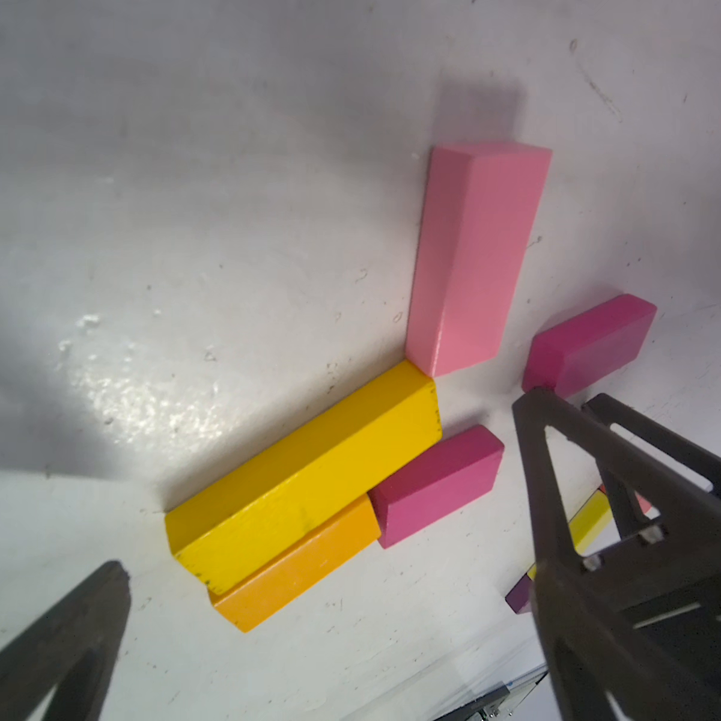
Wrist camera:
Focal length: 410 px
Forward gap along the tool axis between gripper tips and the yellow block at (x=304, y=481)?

1.1 in

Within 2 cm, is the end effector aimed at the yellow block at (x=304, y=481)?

yes

